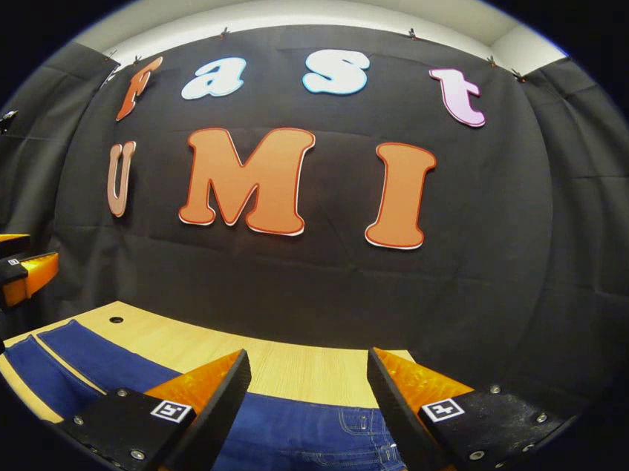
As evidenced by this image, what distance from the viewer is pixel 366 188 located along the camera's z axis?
1.778 ft

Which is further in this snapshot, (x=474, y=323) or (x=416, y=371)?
(x=474, y=323)

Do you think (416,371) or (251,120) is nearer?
(416,371)

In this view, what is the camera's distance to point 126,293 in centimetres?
63.1

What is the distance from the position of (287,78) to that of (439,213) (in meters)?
0.558

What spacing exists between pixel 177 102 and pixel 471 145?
837 mm

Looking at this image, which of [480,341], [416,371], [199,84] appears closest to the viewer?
[416,371]

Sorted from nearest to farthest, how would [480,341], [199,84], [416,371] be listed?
[416,371] < [199,84] < [480,341]

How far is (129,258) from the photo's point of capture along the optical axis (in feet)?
1.965

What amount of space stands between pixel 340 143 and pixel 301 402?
646 mm

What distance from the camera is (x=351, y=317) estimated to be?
0.613 metres

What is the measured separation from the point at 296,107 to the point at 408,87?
0.310m

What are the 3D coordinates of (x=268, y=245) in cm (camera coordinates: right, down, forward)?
(-11.2, 2.6, 57.4)

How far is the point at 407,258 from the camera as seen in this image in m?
0.573

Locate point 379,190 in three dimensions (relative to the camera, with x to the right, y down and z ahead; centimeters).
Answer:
(15.3, -12.1, 54.3)

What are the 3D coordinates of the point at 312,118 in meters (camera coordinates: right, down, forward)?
(-0.003, -0.322, 0.512)

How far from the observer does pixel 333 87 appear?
0.494m

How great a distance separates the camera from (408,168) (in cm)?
52.9

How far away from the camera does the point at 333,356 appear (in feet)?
1.920

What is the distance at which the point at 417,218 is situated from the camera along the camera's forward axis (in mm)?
552

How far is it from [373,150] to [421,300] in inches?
18.57

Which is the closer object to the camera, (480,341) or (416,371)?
(416,371)

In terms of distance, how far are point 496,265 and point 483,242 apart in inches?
4.39
